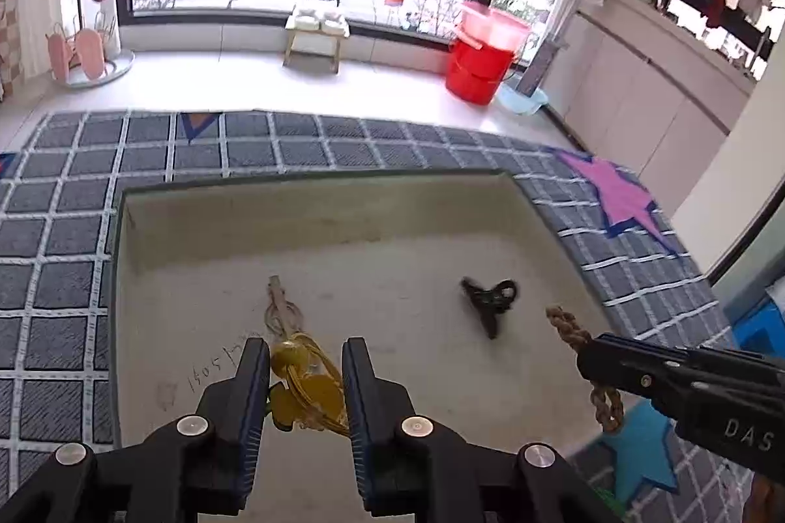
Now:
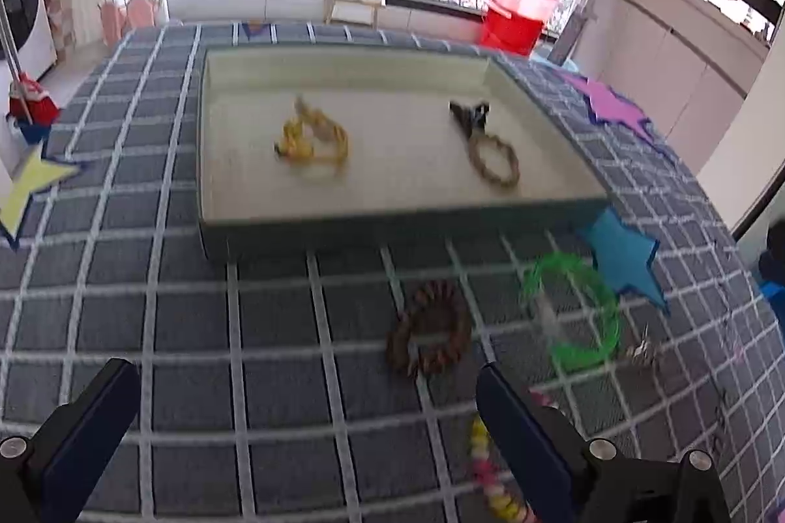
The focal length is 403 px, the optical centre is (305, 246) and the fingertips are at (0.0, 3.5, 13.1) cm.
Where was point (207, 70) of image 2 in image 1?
[125, 224]
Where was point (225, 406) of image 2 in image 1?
out of view
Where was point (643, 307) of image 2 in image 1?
[653, 501]
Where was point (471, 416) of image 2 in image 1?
out of view
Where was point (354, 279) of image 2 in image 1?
out of view
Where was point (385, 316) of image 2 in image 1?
out of view
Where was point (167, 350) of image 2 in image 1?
out of view
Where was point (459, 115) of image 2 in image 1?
[477, 300]
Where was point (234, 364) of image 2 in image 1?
out of view
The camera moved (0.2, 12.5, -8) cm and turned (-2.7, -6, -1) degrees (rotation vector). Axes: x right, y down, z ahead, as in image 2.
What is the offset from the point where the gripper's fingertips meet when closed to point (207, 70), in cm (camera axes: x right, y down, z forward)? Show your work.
Same point in image 1: (125, 224)
Lens distortion: too large to triangulate
Depth by eye ≈ 29.9 cm
Right of the camera ≈ -8.1 cm
Down from the camera ≈ -14.4 cm
From the fingertips = (right, down, depth) - fingertips = (-8.1, -14.4, 29.9) - (0.0, 3.5, 13.1) = (-8.1, -17.9, 16.8) cm
Between the fingers? no
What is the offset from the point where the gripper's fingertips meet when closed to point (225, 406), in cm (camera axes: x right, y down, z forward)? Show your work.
Same point in image 1: out of view, so can't triangulate
Depth by eye ≈ 16.6 cm
Right of the camera ≈ -3.6 cm
Down from the camera ≈ 7.1 cm
From the fingertips = (right, down, depth) - fingertips = (-3.6, 7.1, 16.6) - (0.0, 3.5, 13.1) = (-3.6, 3.6, 3.5) cm
Between the fingers? no
